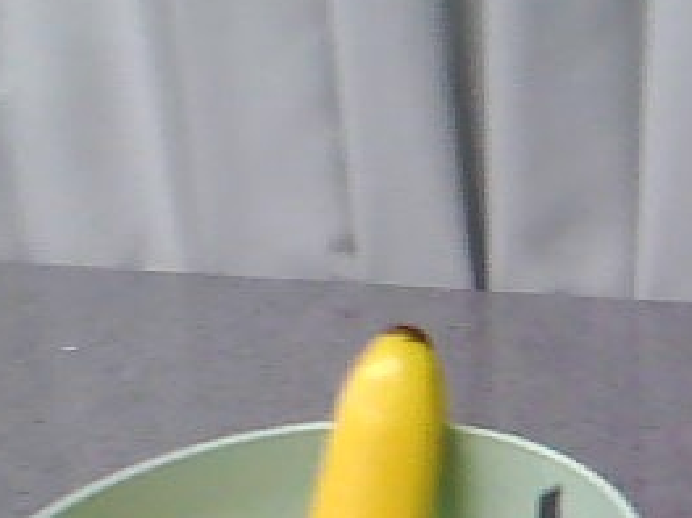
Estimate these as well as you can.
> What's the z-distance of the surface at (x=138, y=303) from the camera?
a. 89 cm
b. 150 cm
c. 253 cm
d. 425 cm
a
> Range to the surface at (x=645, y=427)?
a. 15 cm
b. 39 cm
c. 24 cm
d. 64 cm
d
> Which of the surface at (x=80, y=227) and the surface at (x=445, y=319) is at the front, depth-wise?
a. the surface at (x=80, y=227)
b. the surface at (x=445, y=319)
b
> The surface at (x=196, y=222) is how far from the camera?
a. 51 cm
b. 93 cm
b
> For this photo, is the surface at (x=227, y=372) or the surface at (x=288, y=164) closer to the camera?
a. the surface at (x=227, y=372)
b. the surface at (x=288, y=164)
a
